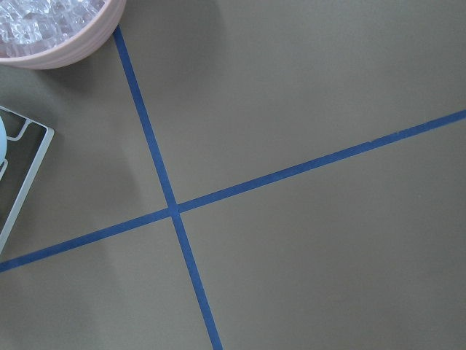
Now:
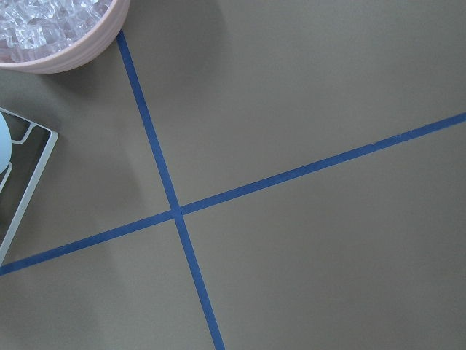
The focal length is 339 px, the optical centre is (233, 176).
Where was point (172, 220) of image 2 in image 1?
[170, 218]
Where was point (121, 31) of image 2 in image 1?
[118, 27]
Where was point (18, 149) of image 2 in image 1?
[14, 145]
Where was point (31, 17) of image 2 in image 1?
[27, 11]
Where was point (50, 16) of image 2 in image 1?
[46, 11]
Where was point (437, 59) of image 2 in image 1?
[434, 57]
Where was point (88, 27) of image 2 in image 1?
[84, 22]
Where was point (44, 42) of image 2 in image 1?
[39, 37]
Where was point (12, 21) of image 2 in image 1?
[8, 16]
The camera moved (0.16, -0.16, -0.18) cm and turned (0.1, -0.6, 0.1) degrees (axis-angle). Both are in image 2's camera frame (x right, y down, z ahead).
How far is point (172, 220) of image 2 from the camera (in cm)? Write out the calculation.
Same point in image 1: (170, 218)
Lens distortion: small
Without the rotation = (170, 218) rotated by (-0.1, 0.6, -0.1) degrees = (174, 219)
Shift in x = 174 - 172 = 2 px, too small to triangulate
Depth by eye ≈ 37.5 cm
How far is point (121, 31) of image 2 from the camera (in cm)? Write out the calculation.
Same point in image 1: (118, 27)
Lens distortion: small
Without the rotation = (118, 27) rotated by (-0.1, 0.6, -0.1) degrees = (122, 28)
Shift in y = 28 - 31 = -3 px, too small to triangulate
Depth by eye ≈ 38.3 cm
